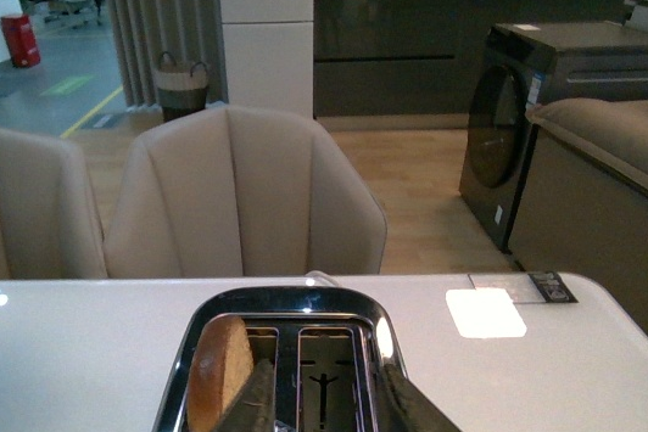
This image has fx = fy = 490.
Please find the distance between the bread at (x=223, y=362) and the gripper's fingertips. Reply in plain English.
About 162mm straight-line.
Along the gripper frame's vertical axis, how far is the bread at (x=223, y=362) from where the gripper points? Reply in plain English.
You'd move 100mm down.
